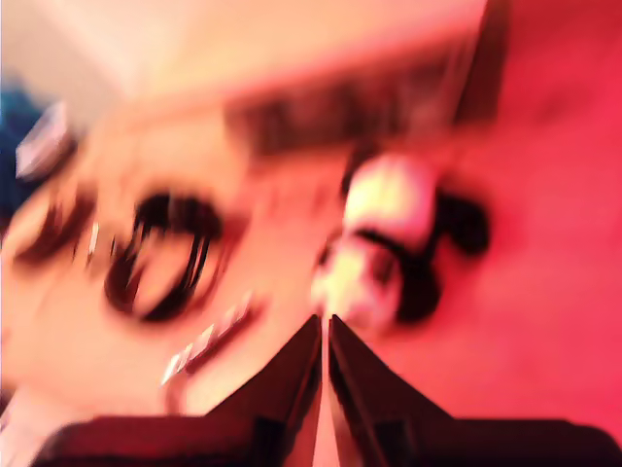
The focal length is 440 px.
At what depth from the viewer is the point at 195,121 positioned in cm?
81.0

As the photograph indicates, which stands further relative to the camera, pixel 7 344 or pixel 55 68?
pixel 55 68

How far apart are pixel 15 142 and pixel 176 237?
31.28 inches

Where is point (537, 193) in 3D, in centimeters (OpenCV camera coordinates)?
(19.1, -3.5, 38.3)

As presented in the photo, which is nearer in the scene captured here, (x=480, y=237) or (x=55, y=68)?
(x=480, y=237)

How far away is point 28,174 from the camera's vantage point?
1.084m

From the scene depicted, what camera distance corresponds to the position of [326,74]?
1.394 feet

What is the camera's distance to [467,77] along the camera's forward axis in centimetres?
46.7

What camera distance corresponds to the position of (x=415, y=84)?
453 millimetres

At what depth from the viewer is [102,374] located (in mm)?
513

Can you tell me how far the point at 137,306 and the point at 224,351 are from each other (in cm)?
16.3

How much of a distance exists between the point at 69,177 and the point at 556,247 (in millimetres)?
928

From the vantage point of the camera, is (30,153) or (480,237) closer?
(480,237)

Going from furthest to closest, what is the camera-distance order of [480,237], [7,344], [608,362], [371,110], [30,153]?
[30,153] > [7,344] > [371,110] > [480,237] > [608,362]

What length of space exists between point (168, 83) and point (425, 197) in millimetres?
391

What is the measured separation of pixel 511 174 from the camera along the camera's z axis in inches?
16.09

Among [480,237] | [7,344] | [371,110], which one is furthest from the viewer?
[7,344]

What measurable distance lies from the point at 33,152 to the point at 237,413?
123.3cm

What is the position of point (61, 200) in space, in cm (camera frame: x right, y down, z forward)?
(-46.2, -5.9, 80.6)

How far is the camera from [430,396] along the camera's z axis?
1.074 feet

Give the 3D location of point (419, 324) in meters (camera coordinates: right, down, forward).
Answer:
(0.084, 0.075, 0.364)

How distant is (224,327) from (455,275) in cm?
24.0

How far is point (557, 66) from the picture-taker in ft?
1.522
